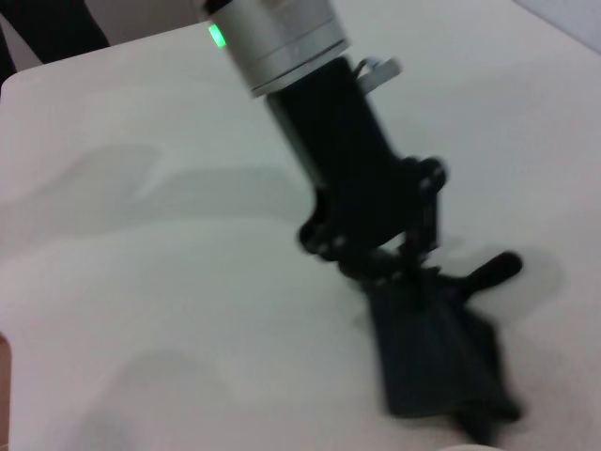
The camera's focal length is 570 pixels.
Estimate the distance between the camera and the spot near column 438, row 362.
approx. 0.308 m
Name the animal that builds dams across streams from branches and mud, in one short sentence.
The beaver builds dams across streams from branches and mud.
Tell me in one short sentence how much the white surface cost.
The photo can't show what the white surface cost.
Kindly provide the distance between point column 258, row 219 and the spot near column 438, row 362.
approx. 0.192 m
Which has more distance from the camera: point column 290, row 156 or point column 392, row 427?
point column 290, row 156
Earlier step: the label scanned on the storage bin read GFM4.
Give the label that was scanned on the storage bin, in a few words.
The label was GFM4.
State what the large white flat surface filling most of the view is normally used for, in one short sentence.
It is normally used as a tabletop for placing and working on things.
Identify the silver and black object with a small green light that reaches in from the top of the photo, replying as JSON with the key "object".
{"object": "robot arm"}
